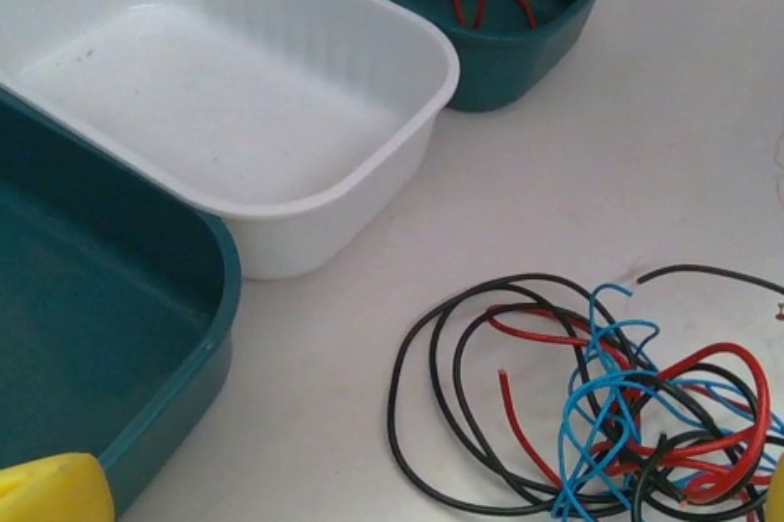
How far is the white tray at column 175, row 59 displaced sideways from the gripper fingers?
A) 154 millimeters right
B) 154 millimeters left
B

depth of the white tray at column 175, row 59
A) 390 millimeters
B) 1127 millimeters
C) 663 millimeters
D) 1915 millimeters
A

